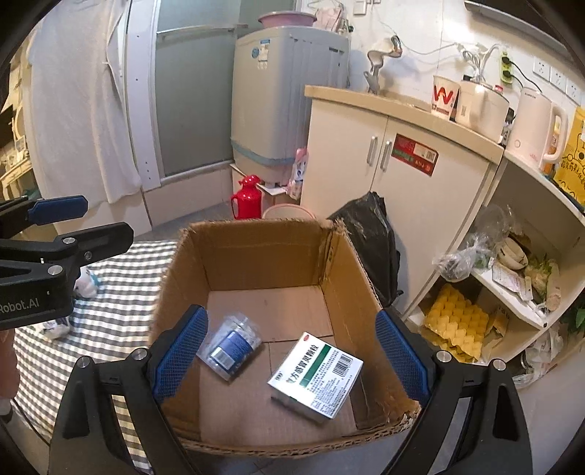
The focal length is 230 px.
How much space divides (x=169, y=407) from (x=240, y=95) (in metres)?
1.233

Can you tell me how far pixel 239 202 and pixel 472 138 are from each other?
94.9 centimetres

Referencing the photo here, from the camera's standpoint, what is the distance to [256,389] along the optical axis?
266 millimetres

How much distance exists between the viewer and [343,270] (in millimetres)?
312

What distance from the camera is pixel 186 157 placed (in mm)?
1156

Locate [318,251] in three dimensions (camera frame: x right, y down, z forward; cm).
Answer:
(4.0, 0.9, 35.4)

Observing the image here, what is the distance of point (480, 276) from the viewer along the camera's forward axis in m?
0.506

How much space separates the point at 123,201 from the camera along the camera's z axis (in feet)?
3.243

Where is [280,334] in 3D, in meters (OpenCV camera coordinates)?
(-0.018, 0.141, 0.337)

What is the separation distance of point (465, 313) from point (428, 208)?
525 millimetres

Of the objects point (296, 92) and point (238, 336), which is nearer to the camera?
point (238, 336)

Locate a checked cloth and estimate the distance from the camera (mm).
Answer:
(121, 278), 320 mm

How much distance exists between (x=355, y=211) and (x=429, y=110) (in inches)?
25.15

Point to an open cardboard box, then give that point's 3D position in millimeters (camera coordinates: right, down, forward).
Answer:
(263, 256), at (-44, 17, 347)

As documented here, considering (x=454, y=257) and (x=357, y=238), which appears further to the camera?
(x=357, y=238)

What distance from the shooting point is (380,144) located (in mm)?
633

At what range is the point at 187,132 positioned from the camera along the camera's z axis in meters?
1.065

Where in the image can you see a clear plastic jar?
[230, 345]

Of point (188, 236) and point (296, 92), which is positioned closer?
point (188, 236)

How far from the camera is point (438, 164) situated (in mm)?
502
